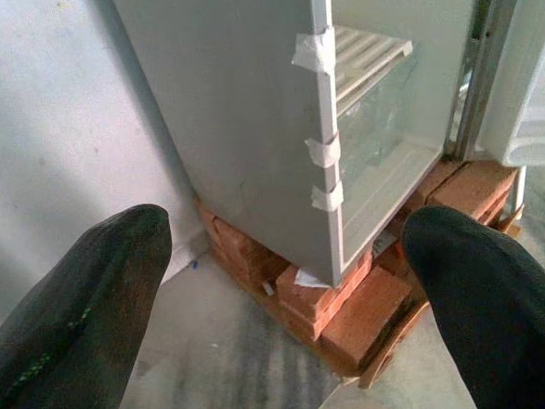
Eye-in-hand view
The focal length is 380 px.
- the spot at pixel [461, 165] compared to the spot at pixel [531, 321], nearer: the spot at pixel [531, 321]
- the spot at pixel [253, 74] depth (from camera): 44.2 cm
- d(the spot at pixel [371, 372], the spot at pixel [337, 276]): 21.2 cm
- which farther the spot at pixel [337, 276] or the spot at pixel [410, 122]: the spot at pixel [410, 122]
